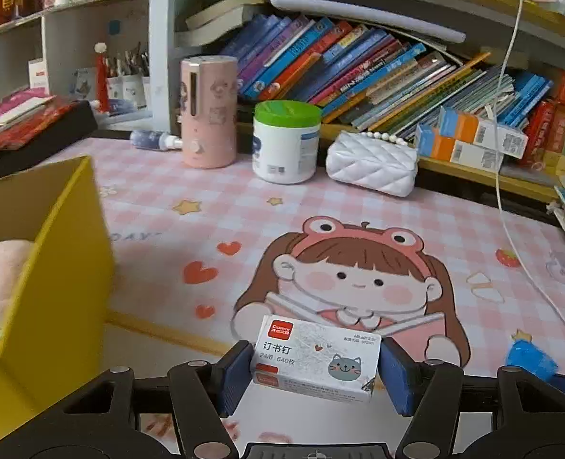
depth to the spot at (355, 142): 493 mm
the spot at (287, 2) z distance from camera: 482 mm
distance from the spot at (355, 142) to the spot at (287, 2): 257 mm
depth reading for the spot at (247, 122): 596 mm
